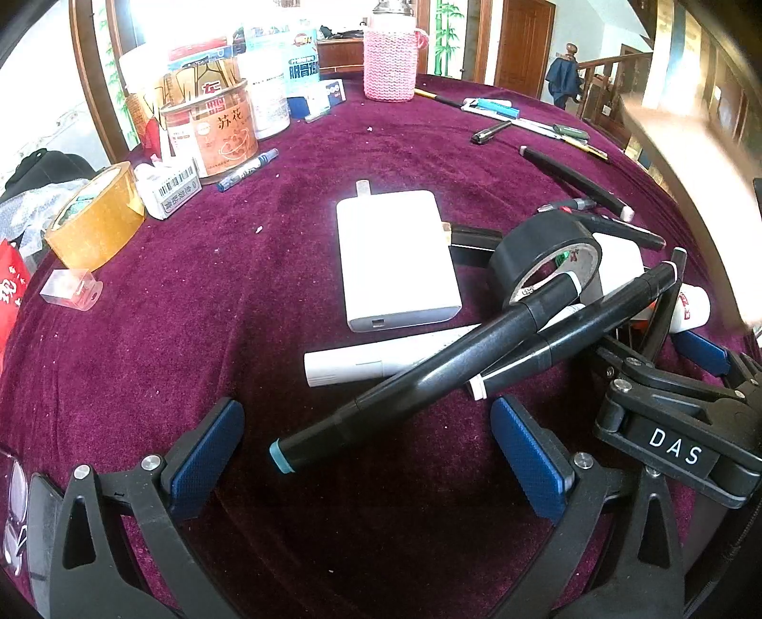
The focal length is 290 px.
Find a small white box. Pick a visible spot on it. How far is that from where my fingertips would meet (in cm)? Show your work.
Where the fingertips would meet: pixel (365, 389), depth: about 13.1 cm
Small white box: pixel (398, 272), depth: about 11.5 cm
Ahead = object depth - fingertip depth = 11.5 - 13.1 = -1.6 cm
Right of the fingertips: about 1.3 cm
Down from the fingertips: about -5.1 cm
Straight-line distance = sqrt(ahead^2 + right^2 + down^2) = sqrt((-1.6)^2 + 1.3^2 + (-5.1)^2) = 5.5 cm
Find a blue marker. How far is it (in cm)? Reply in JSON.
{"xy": [265, 157], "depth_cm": 22.7}
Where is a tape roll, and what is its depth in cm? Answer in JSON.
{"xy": [546, 235], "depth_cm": 9.4}
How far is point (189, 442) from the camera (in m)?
0.075
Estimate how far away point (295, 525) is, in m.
0.085
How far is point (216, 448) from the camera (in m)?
0.084
